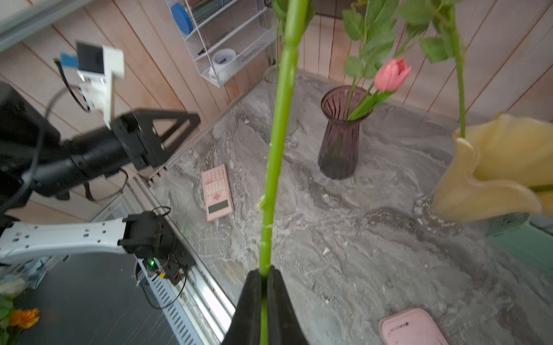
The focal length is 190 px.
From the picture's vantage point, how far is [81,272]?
56.6 cm

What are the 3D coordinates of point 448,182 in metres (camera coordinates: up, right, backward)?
(-0.022, 0.333, -0.350)

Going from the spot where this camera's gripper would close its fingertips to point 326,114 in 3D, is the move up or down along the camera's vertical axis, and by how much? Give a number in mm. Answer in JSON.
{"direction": "up", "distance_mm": 155}

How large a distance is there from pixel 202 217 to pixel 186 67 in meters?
0.466

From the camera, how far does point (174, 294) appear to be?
480mm

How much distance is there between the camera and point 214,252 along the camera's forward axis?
51.1 cm

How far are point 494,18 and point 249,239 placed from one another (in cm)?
72.1

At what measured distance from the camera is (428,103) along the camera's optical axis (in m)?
0.596

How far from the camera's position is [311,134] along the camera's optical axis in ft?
2.066

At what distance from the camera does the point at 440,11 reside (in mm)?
228

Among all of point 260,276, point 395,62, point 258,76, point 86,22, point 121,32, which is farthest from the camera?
point 258,76

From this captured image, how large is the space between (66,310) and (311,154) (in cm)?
79.0

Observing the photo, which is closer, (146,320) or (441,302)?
(441,302)

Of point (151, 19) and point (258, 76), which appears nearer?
point (151, 19)

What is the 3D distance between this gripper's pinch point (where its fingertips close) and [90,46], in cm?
29.9

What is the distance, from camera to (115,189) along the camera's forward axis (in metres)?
0.684

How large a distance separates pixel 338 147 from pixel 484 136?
0.229m

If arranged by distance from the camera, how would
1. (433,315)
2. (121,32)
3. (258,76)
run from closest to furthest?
1. (433,315)
2. (121,32)
3. (258,76)

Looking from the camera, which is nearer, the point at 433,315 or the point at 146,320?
the point at 433,315

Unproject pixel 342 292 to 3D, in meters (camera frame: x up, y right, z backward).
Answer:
(-0.242, 0.163, -0.408)

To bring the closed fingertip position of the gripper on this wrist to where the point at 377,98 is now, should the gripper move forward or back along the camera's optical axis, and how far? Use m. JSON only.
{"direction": "forward", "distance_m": 0.234}

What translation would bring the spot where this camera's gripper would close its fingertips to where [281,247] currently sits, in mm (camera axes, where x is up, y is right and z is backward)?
(-128, 38, -384)

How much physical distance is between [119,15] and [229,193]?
504mm

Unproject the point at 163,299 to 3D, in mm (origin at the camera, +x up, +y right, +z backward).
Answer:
(-300, -252, -479)

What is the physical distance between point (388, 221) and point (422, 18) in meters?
0.371

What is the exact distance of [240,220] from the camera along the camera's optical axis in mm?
539

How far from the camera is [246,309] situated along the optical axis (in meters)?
0.068
